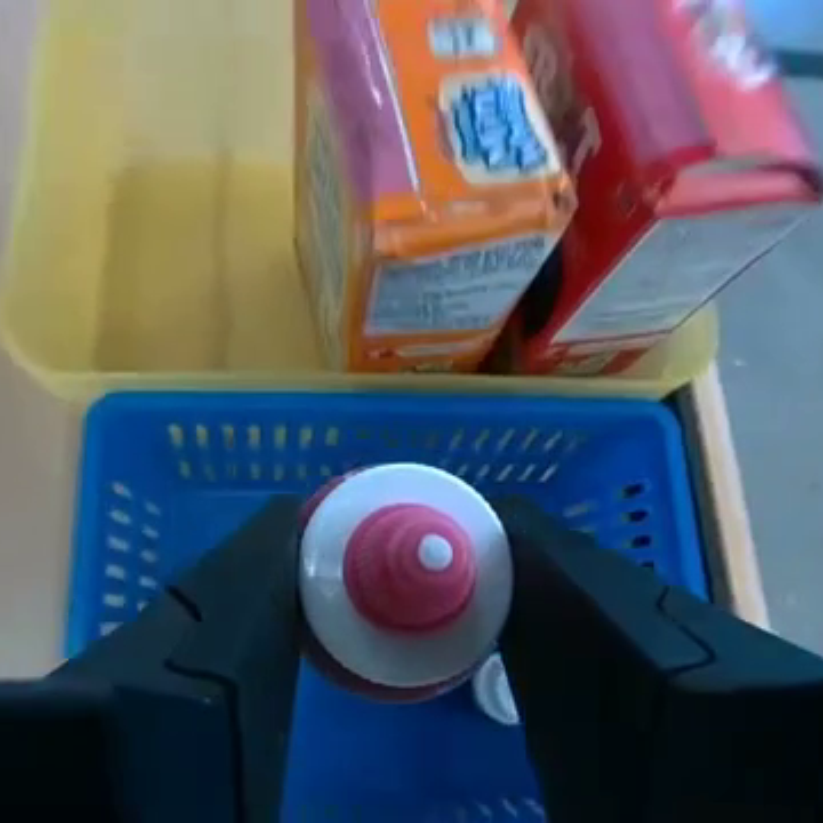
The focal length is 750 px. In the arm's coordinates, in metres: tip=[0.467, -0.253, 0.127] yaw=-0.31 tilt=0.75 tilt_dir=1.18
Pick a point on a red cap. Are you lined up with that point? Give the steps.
Red cap: pixel (389, 568)
Going straight down, the gripper lands at: (413, 534)
Gap right in the picture ≈ -0.006 m
Gap up in the picture ≈ -0.008 m
Picture right, in the arm's axes = (cos(yaw), sin(yaw)) = (cos(-0.31), sin(-0.31)) = (0.952, -0.305)
Picture up, in the arm's axes = (-sin(yaw), cos(yaw)) = (0.305, 0.952)
Move = gap right × picture right + gap up × picture up = -0.006 × (0.952, -0.305) + (-0.008) × (0.305, 0.952) = (-0.008, -0.006) m
Target = tip + move = (0.467, -0.253) + (-0.008, -0.006) = (0.459, -0.259) m
Length of the move = √((-0.008)² + (-0.006)²) = 0.010 m
Lined up (within 0.02 m)? 0.010 < 0.02, so yes
